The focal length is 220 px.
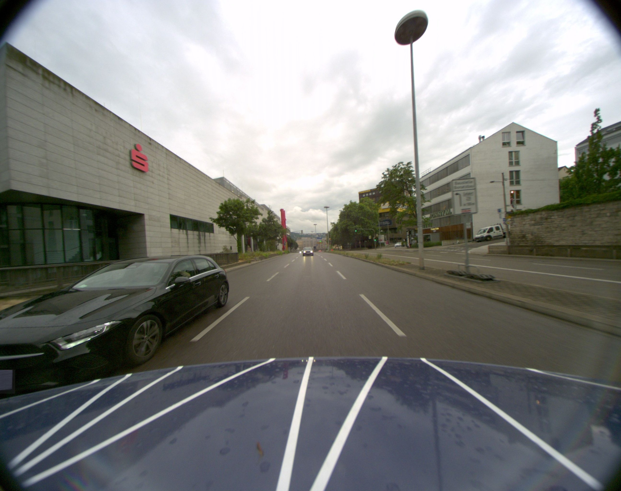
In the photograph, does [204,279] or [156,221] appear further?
[156,221]

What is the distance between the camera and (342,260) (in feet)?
63.1

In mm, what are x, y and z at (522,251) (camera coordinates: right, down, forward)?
(16719, 308, 17290)

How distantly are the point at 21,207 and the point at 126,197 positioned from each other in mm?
6498

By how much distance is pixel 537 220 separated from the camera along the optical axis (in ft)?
65.4

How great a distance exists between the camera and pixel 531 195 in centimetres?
3701

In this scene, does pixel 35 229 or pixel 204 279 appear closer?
pixel 204 279

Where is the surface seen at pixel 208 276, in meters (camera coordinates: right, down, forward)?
(-2.48, 0.68, 5.24)

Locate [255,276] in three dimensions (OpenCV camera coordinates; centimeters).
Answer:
(-308, 157, 1207)

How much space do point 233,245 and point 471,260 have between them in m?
36.6

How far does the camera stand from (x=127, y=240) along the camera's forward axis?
20393 mm

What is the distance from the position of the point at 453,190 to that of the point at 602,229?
1800 centimetres

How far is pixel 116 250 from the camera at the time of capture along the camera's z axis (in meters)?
20.9

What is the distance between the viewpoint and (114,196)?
16605 mm

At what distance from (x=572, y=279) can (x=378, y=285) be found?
6.61 metres

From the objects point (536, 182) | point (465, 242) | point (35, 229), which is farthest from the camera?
point (536, 182)

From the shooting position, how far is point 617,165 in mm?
18870

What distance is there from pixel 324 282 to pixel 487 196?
1648 inches

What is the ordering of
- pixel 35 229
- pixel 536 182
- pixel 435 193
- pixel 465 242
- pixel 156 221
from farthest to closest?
pixel 435 193, pixel 536 182, pixel 465 242, pixel 156 221, pixel 35 229

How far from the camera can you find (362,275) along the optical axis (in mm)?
10494

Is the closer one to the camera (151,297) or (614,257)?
(151,297)

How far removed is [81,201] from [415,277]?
20.5 m

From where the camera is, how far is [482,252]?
20.8 metres
